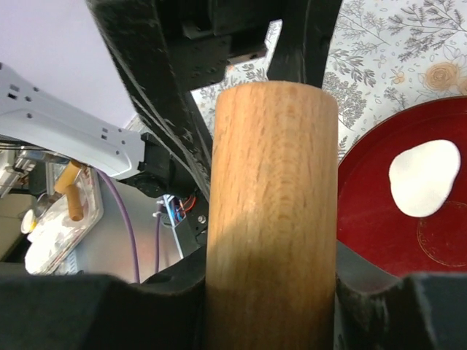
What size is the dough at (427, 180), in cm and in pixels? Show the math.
True size ≈ 8.0 cm
Edges: (416, 146), (437, 209)
Size in pixels = √((437 - 416)² + (209 - 146)²) = 66 px
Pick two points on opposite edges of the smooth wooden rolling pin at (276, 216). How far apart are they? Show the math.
True size ≈ 3.4 cm
Edges: (209, 215), (335, 217)
Size in pixels = √((335 - 209)² + (217 - 215)²) = 126 px
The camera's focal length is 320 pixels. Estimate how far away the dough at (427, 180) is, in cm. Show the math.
Distance from the camera = focal length × true size / size in pixels = 320 × 8.0 / 66 = 38.8 cm
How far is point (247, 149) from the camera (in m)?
0.080
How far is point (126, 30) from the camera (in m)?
0.116
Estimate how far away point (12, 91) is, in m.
0.324
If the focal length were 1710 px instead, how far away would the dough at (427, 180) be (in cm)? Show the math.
Distance from the camera = focal length × true size / size in pixels = 1710 × 8.0 / 66 = 207.3 cm
